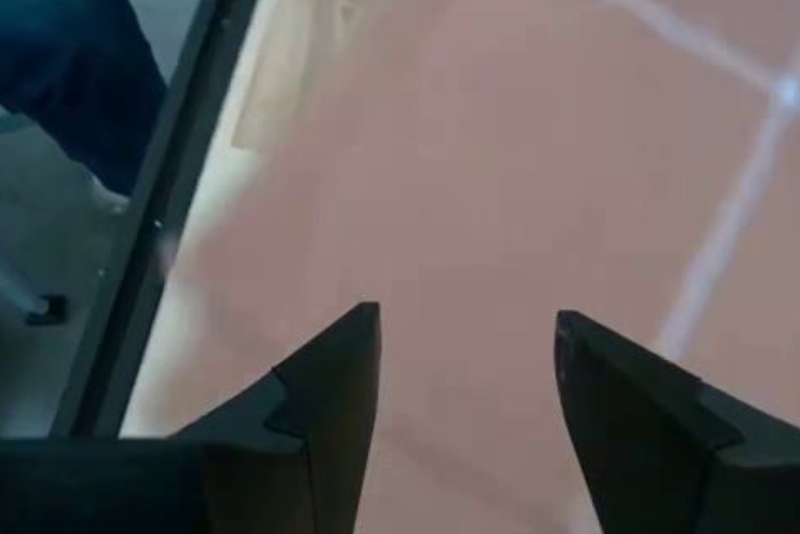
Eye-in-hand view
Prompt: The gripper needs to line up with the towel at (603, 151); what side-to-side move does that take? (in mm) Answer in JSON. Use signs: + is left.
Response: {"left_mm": -55}

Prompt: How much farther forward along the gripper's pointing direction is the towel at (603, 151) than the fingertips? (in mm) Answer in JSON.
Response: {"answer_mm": 96}

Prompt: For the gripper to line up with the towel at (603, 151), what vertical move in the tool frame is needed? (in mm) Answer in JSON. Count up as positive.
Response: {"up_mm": 16}

